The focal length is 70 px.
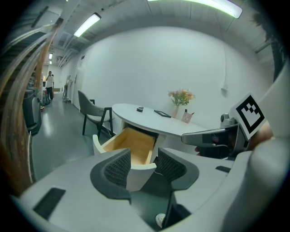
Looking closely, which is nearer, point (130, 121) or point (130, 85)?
point (130, 121)

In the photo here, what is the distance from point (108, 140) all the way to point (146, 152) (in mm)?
272

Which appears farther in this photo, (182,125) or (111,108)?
(111,108)

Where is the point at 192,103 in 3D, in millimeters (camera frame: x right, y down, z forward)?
(595, -134, 750)

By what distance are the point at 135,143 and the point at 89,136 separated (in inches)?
44.76

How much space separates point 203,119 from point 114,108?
100.4 cm

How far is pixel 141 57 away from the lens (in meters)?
0.890

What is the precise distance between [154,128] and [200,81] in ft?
2.919

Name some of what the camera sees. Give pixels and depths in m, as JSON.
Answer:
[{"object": "drawer", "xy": [131, 145], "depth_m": 0.489}]

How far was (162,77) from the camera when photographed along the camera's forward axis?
32.67 inches

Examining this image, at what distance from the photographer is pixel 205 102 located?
0.689 meters

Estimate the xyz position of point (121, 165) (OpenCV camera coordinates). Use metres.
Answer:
(-0.028, 0.061, 0.069)

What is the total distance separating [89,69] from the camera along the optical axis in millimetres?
1430

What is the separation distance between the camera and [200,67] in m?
0.638

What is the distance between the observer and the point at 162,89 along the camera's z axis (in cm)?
85.2

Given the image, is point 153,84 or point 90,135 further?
point 90,135

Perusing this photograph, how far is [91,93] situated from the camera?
142.5cm

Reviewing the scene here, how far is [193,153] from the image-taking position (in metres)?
0.756
